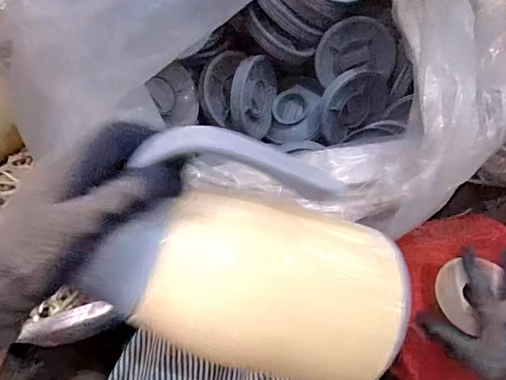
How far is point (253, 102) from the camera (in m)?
0.705
